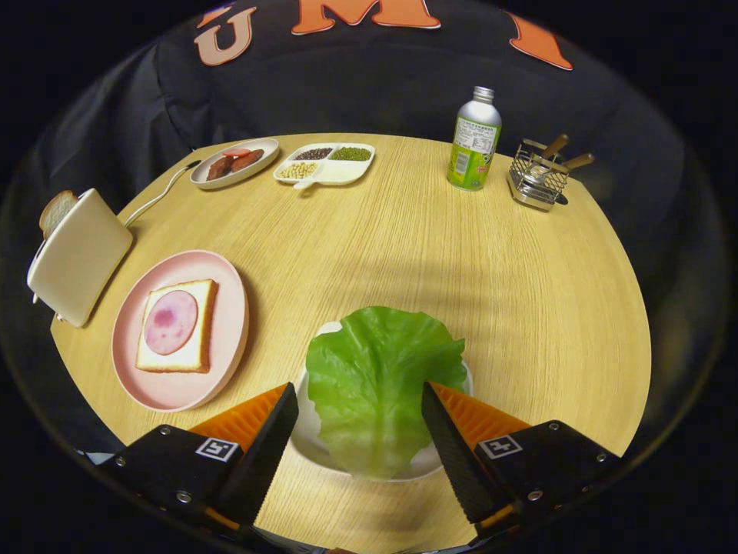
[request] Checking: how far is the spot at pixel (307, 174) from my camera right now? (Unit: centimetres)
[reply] about 37.3 cm
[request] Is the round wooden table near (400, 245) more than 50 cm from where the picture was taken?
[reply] no
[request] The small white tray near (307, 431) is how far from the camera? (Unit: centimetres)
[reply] about 15.4 cm
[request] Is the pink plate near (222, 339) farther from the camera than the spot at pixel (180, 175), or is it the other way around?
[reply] the spot at pixel (180, 175)
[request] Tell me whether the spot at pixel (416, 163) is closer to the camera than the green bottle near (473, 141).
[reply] no
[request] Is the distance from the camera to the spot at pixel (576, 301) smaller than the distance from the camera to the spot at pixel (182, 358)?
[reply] no
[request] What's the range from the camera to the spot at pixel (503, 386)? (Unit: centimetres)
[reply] about 18.0 cm
